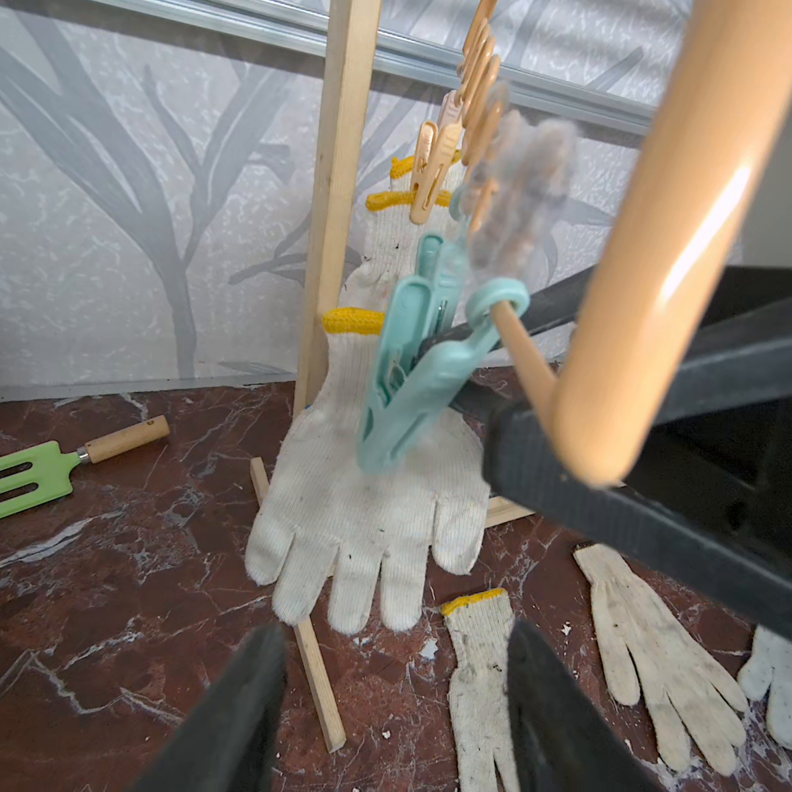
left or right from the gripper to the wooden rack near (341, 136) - Left
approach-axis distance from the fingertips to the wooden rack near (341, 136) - 14 centimeters
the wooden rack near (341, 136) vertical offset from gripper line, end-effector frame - 9 centimeters up
